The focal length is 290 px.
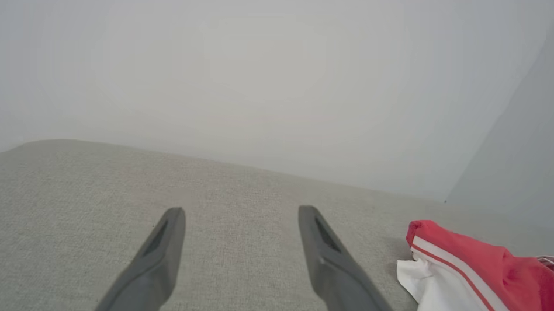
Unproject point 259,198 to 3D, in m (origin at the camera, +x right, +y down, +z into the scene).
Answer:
(-0.022, 0.057, 0.374)

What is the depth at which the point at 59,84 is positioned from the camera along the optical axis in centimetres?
53.7

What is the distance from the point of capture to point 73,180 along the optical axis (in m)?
0.34

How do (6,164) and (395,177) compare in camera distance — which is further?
(395,177)

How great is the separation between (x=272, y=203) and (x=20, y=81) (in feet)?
1.89

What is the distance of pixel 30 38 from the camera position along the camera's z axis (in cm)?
48.8

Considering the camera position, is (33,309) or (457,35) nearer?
(33,309)

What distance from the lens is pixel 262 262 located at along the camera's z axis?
279 mm

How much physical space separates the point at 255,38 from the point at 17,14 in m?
0.44

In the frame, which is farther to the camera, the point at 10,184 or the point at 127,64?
the point at 127,64

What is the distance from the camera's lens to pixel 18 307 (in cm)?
19.1

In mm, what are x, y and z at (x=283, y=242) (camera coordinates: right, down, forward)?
(7, 94, 309)

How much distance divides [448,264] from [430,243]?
0.03 metres

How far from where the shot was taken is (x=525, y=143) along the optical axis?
74.7 cm

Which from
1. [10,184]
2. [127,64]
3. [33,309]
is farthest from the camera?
[127,64]

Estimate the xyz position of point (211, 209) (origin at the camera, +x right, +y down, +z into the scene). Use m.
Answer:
(-0.077, 0.065, 0.334)

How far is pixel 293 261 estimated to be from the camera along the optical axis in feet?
0.95

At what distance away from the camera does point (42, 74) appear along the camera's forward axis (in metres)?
0.52

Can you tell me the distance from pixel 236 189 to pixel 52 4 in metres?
0.47

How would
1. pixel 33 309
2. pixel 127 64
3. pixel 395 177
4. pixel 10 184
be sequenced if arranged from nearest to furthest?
pixel 33 309, pixel 10 184, pixel 127 64, pixel 395 177

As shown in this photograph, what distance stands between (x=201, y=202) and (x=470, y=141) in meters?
0.72

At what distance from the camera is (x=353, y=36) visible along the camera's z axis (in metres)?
0.59

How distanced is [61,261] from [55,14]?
47.6 centimetres
